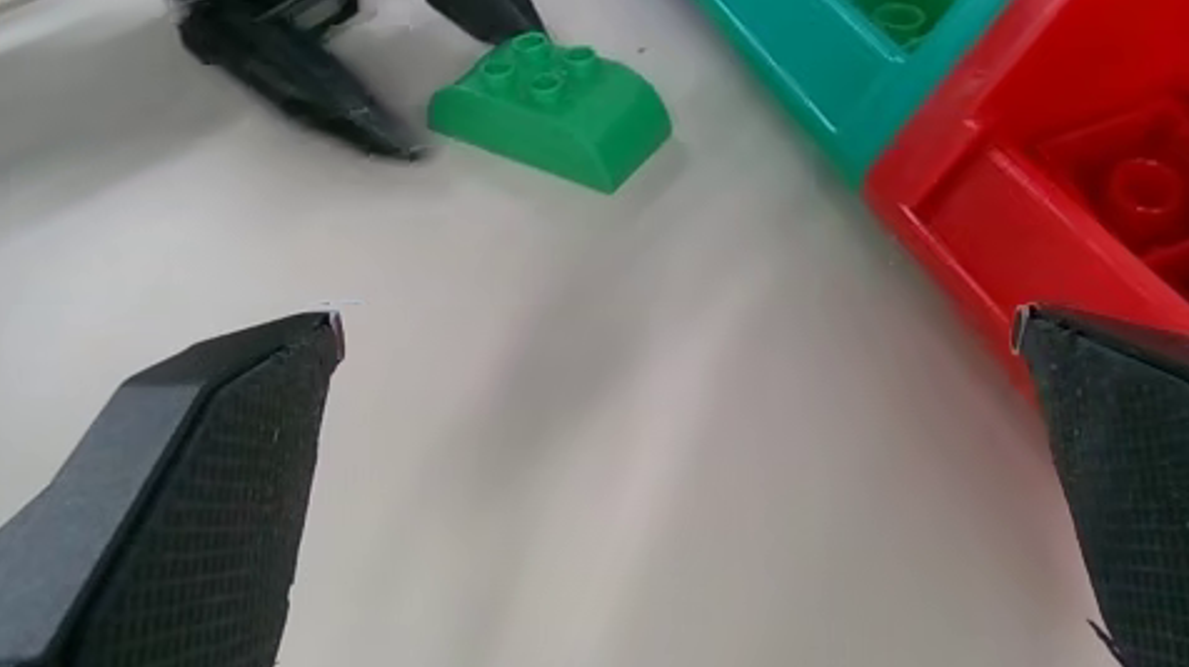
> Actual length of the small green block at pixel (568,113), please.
Probably 55 mm.
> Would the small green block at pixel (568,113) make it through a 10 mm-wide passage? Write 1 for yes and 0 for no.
0
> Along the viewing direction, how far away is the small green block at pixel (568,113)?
Looks like 254 mm.
